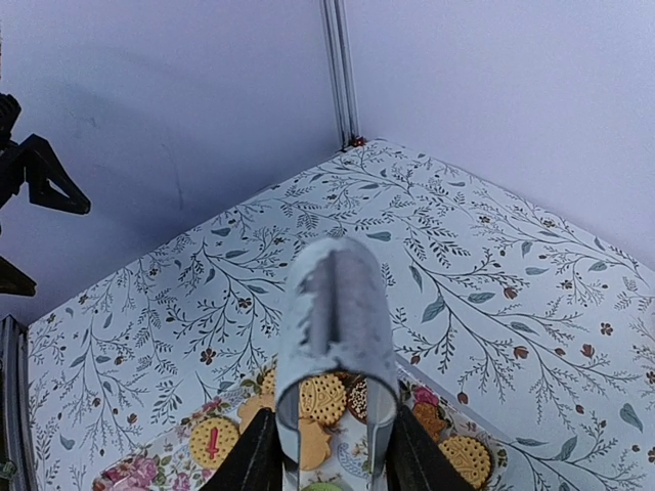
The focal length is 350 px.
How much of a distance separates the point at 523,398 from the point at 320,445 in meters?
0.174

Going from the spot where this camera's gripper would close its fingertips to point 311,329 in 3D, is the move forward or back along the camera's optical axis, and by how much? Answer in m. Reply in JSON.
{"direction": "back", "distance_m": 0.022}

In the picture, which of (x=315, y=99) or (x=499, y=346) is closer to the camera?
(x=499, y=346)

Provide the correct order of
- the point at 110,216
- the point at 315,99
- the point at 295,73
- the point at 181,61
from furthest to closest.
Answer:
the point at 315,99 → the point at 295,73 → the point at 110,216 → the point at 181,61

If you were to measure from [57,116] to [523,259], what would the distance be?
2.082 feet

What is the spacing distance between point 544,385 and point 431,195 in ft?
1.010

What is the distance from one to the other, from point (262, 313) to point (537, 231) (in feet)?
1.163

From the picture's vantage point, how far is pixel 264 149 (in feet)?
1.990

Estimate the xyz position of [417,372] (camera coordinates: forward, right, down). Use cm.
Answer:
(28.6, 7.8, 11.4)

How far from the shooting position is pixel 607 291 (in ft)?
1.002

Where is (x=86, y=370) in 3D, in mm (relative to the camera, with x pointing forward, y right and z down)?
(322, -284, 149)

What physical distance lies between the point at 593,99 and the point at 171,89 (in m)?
0.570

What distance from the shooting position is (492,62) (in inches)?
15.32

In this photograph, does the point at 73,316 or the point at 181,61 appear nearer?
the point at 73,316

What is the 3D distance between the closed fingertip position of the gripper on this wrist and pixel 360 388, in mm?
183

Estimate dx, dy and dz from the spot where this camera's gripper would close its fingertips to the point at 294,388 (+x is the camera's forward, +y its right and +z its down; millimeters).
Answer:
(-25, -9, -22)

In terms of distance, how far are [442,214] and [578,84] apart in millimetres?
250

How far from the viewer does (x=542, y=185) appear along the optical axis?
1.385 feet

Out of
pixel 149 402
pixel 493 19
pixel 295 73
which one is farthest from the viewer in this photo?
pixel 295 73

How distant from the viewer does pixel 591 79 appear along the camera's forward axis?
0.293 metres

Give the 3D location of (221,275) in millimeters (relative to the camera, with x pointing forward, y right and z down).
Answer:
(418, -133, 40)

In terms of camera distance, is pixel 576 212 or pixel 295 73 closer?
pixel 576 212

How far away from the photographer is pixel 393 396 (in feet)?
0.229

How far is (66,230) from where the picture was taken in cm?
43.4

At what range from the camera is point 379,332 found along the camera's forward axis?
0.074 m

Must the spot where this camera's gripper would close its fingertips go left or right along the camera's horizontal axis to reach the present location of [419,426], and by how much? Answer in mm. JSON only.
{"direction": "right", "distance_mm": 21}

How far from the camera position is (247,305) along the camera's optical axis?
37.6 centimetres
